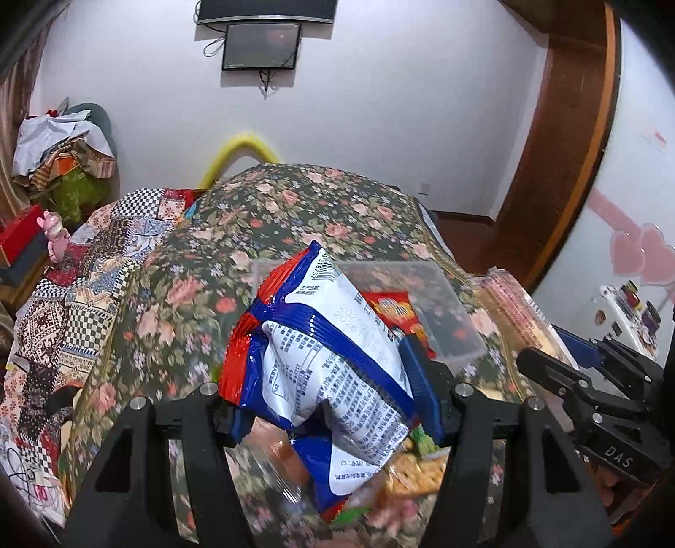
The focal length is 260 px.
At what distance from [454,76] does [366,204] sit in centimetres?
142.8

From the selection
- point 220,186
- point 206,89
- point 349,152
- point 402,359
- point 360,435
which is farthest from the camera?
point 349,152

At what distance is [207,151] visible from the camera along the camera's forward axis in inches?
50.13

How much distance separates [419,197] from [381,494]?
6.477 ft

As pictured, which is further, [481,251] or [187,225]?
[481,251]

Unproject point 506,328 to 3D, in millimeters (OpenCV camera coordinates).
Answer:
(104, 35, 135)

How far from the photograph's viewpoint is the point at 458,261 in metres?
1.624

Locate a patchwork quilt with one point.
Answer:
(97, 270)

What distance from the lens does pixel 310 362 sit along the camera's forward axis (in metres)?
0.080

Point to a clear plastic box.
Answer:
(446, 319)

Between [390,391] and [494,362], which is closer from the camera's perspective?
[390,391]

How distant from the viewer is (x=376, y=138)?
149.6 centimetres

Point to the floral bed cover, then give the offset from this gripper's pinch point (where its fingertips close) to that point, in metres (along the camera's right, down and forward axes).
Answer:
[295,211], offset (-0.104, -0.183, 0.486)

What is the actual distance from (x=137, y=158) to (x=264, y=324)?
1751 millimetres

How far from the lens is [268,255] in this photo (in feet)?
1.590

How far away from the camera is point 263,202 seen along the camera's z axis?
0.589 metres

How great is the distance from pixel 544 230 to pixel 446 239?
2.759ft

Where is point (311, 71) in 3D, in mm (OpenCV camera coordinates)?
(-148, -1114, 1118)

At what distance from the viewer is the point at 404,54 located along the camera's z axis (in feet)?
3.648

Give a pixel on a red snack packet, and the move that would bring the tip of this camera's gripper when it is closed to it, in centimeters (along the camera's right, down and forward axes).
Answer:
(394, 312), offset (7.5, 1.9, 21.0)

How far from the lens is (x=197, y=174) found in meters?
1.345
